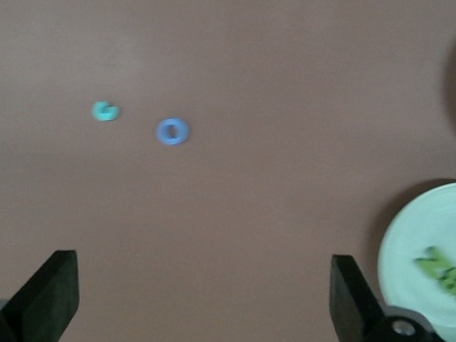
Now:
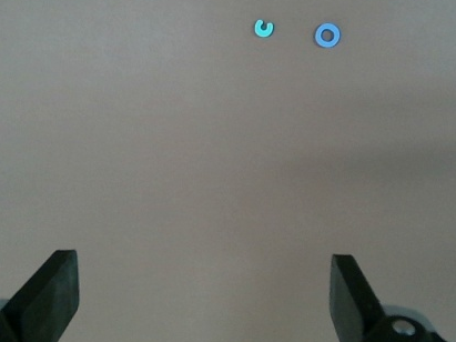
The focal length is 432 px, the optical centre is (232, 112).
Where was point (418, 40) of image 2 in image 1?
[270, 155]
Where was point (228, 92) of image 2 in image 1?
[56, 174]
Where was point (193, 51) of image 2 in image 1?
[27, 122]
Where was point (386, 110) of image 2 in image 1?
[225, 226]
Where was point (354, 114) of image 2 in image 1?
[188, 224]
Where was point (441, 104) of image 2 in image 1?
[286, 231]
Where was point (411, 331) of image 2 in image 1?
on the gripper
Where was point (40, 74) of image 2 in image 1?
out of view
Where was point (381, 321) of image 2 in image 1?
on the gripper
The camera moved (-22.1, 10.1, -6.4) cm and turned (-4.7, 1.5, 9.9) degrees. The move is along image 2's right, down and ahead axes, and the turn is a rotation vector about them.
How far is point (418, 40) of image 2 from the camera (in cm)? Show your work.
In image 1: (270, 155)
Lens distortion: small
Without the rotation = (270, 155) rotated by (4.7, -1.5, -9.9) degrees = (262, 113)
Disparity in x = 262 − 418 = -156 px
Pixels from centre = 262 − 232 = 30 px
Depth = (focal length × move right − pixels from centre × move ahead) ÷ disparity = (432 × (-22.1) − 30 × (-6.4)) ÷ (-156) = (-9547.2 − (-192)) ÷ (-156) = -9355.2 ÷ (-156) = 60.0 cm
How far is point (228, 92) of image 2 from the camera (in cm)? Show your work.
In image 1: (56, 174)
Lens distortion: small
Without the rotation = (56, 174) rotated by (4.7, -1.5, -9.9) degrees = (55, 169)
Disparity in x = 55 − 228 = -173 px
Pixels from centre = 55 − 232 = -177 px
Depth = (focal length × move right − pixels from centre × move ahead) ÷ disparity = (432 × (-22.1) − (-177) × (-6.4)) ÷ (-173) = (-9547.2 − 1132.8) ÷ (-173) = -10680 ÷ (-173) = 61.7 cm
